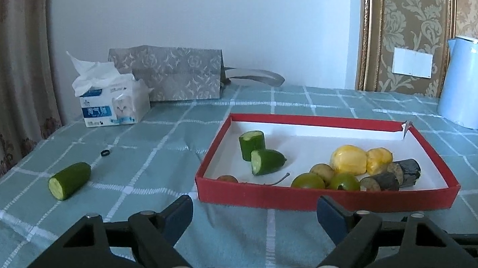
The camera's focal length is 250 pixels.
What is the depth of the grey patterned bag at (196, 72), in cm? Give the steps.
True span ≈ 11.5 cm
Endpoints: (196, 48), (196, 99)
Apparent span = 99 - 48 = 51 px
Depth = focal length * true span / apparent span = 250 * 11.5 / 51 = 56.4 cm
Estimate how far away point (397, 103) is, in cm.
59.8
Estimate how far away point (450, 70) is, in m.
0.498
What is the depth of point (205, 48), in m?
0.810
